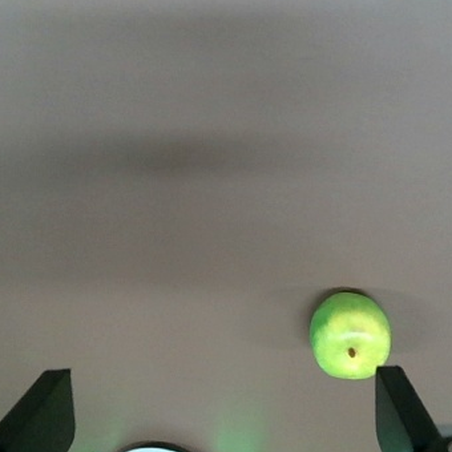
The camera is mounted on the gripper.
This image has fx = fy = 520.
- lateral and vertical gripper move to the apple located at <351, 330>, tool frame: Right 101 mm, down 109 mm
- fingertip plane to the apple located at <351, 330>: 308 mm
